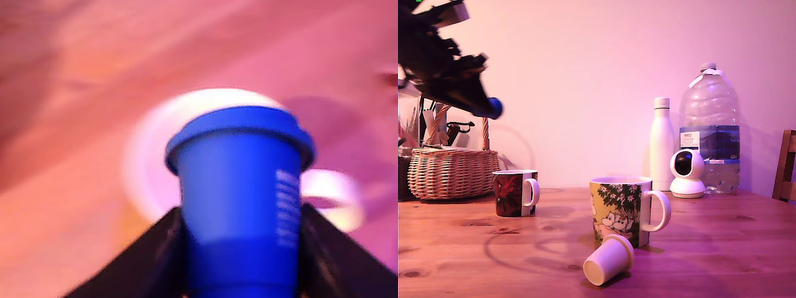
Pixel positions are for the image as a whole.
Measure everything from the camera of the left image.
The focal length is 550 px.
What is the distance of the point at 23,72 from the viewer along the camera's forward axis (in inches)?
16.49

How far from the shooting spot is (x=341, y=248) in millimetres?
106

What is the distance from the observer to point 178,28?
1.395 ft

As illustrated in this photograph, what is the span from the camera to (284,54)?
0.398 metres

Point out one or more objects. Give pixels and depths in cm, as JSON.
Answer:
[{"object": "blue capsule", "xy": [240, 212], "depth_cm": 11.0}]

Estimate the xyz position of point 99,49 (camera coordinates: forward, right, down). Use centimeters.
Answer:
(42.3, -7.7, -7.7)

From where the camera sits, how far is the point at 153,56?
412 mm

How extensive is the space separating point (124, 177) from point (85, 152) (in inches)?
1.37

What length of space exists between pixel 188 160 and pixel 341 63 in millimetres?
294

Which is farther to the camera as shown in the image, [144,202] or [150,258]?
[144,202]

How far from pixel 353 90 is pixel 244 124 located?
11.07 inches

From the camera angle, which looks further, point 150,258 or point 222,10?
point 222,10

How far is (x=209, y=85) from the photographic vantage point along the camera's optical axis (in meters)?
0.390

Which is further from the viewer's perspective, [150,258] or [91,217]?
[91,217]

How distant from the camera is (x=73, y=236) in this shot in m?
0.341

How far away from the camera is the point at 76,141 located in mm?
379

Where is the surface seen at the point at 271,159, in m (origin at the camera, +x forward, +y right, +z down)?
(0.114, 0.015, 0.002)

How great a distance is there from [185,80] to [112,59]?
0.204 feet
